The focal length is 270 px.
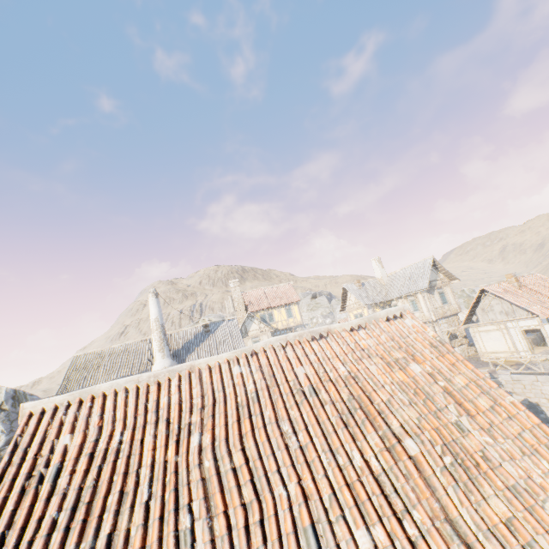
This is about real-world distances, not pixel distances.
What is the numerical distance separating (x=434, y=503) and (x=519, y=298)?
23.3 metres

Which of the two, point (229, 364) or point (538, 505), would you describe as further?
point (229, 364)

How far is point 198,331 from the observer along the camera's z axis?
24484mm

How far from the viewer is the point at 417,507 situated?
130 inches

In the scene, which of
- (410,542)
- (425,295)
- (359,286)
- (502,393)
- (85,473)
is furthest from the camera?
(359,286)

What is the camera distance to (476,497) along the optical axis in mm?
3363

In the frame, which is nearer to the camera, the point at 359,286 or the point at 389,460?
the point at 389,460

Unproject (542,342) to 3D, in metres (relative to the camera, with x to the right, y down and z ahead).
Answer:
(22.78, 5.80, 23.33)

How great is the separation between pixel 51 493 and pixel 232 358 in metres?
3.06

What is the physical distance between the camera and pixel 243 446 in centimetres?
404

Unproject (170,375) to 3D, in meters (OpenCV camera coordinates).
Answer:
(-1.98, 1.91, 5.21)

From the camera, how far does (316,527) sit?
3227mm

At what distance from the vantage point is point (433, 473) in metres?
3.62

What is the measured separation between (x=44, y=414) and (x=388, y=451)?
5.55 metres

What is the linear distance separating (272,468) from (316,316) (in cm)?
6887

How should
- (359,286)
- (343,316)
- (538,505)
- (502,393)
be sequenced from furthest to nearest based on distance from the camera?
1. (343,316)
2. (359,286)
3. (502,393)
4. (538,505)

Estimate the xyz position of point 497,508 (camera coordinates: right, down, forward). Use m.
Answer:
(2.68, 2.80, 3.29)

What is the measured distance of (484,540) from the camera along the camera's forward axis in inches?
121

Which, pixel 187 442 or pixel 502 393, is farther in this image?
pixel 502 393

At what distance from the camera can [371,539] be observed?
3.08 metres

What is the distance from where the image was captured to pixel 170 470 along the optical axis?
3814 mm

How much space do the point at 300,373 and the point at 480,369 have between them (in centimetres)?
2265

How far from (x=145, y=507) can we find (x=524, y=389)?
2303cm
